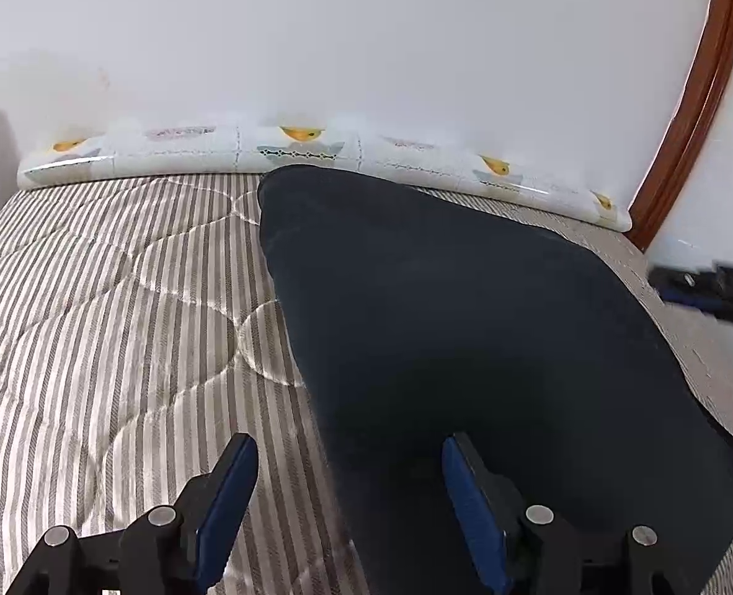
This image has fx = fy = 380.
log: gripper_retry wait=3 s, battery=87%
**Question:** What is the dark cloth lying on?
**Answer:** a striped quilted surface

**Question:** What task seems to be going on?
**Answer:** handling or folding fabric

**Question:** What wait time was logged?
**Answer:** The logged wait time was 3 s.

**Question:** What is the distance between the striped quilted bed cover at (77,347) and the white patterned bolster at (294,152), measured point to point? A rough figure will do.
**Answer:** Straight line: 26 cm.

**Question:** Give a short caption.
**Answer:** Gripper over dark cloth on stripes

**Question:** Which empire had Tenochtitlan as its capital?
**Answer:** Tenochtitlan was the capital of the Aztec Empire.

